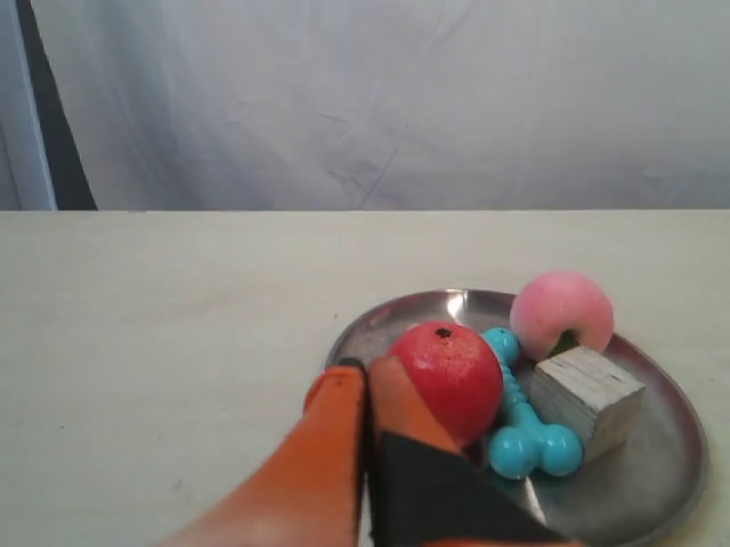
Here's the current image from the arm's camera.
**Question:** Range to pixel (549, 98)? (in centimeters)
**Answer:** 81.5

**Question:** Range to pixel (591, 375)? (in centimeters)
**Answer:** 36.9

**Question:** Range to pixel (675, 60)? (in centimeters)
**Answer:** 80.1

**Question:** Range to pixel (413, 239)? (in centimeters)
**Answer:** 65.3

